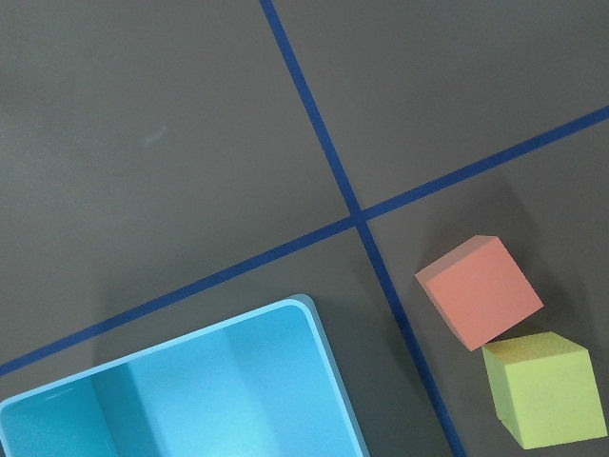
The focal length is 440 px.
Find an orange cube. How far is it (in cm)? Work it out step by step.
Location: (477, 286)
Edge pixels: (442, 315), (515, 266)
Apparent size = √((515 − 442)² + (315 − 266)²) = 88 px
Real size ≈ 6.3 cm
Depth = focal length × real size ÷ apparent size = 440 × 6.3 ÷ 88 = 31.5 cm
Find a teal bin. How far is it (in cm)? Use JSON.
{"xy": [245, 386], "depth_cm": 39.4}
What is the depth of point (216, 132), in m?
0.40
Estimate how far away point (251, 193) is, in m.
0.40
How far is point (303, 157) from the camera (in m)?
0.39
